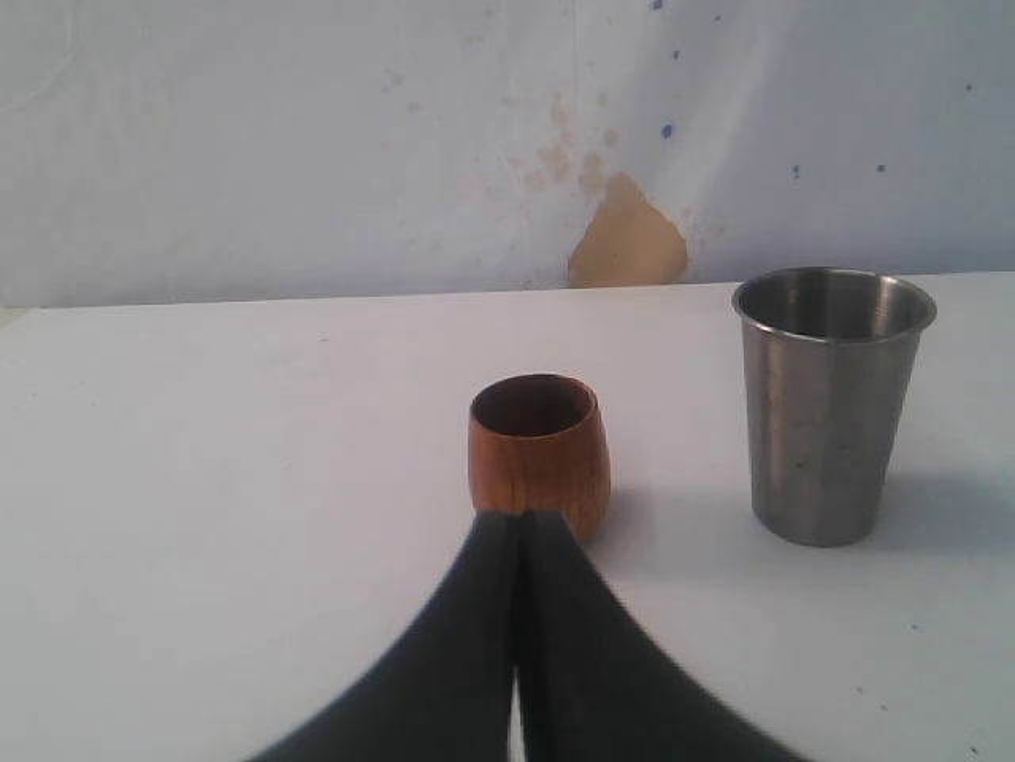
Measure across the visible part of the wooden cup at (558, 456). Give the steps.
Actual span ~ 7.3 cm
Edge pixels: (468, 456), (608, 456)
Apparent span = 608 - 468 = 140 px
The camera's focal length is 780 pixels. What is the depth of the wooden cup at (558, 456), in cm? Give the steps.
Distance from the camera = focal length * actual span / apparent span = 780 * 7.3 / 140 = 40.7 cm
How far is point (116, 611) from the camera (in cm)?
40.4
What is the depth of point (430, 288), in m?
0.82
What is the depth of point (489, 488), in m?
0.40
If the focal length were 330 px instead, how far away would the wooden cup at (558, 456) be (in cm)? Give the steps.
Distance from the camera = focal length * actual span / apparent span = 330 * 7.3 / 140 = 17.2 cm
